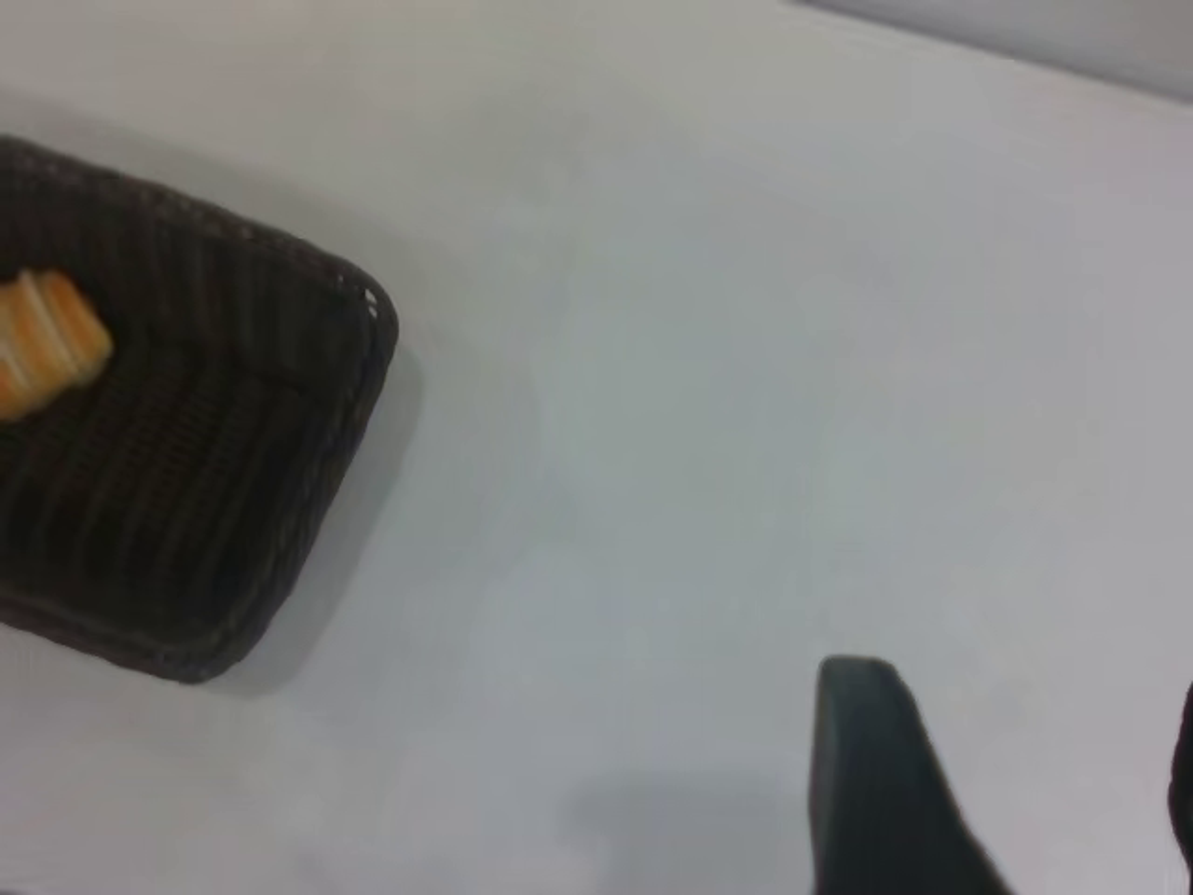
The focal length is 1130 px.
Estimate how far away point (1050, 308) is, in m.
0.629
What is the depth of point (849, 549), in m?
0.586
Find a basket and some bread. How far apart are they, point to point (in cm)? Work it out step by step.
Basket: pixel (204, 468), depth ≈ 56.2 cm
Bread: pixel (47, 334), depth ≈ 53.4 cm
Offset in the image plane ≈ 8.9 cm
Depth offset = 56.2 - 53.4 = 2.8 cm
Total distance = sqrt(offset in the image plane^2 + depth offset^2) = sqrt(8.9^2 + 2.8^2) = 9.3 cm
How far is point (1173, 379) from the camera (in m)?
0.623
